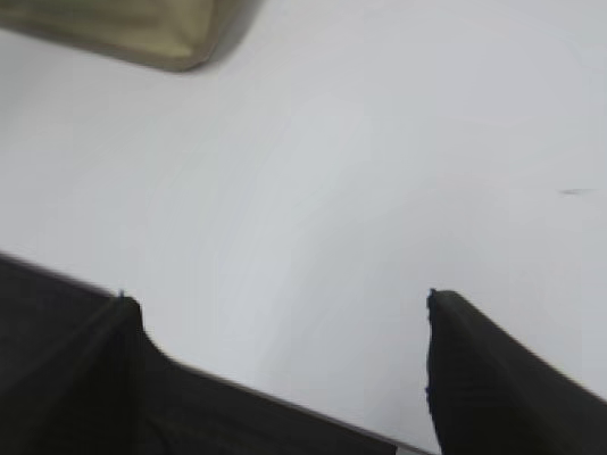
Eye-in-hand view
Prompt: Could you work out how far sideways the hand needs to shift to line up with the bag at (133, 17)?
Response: That's 9.6 cm left.

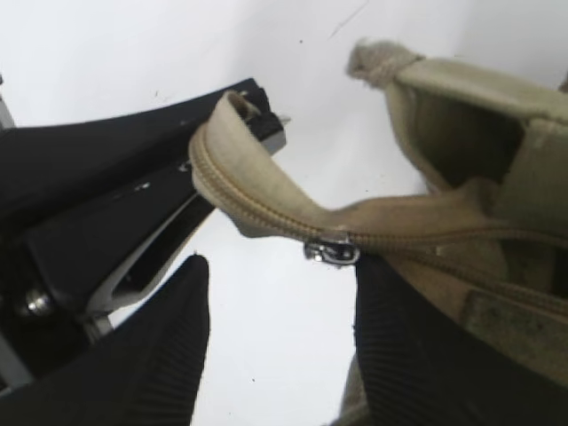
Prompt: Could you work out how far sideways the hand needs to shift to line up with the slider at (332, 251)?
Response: That's 1.2 cm right.

